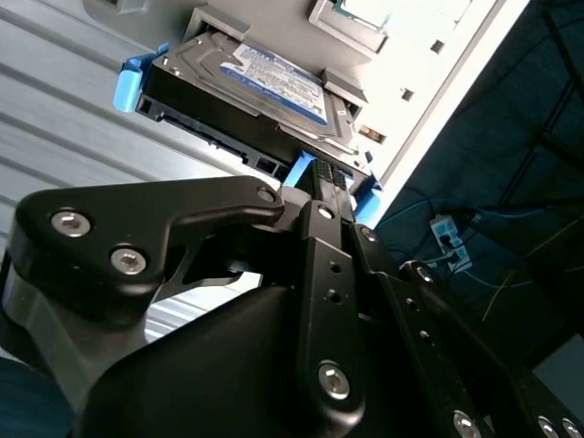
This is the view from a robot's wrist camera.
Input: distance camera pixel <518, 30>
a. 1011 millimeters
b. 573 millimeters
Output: a. 1011 millimeters
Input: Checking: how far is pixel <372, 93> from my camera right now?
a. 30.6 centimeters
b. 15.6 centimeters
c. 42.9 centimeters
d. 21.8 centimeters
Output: a. 30.6 centimeters
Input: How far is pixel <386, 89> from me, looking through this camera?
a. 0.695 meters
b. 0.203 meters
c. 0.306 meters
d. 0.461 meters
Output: c. 0.306 meters
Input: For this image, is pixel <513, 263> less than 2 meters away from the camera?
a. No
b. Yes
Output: b. Yes
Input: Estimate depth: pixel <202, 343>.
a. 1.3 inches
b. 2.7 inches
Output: b. 2.7 inches
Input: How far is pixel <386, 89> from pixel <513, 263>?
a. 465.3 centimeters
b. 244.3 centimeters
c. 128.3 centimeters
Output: c. 128.3 centimeters
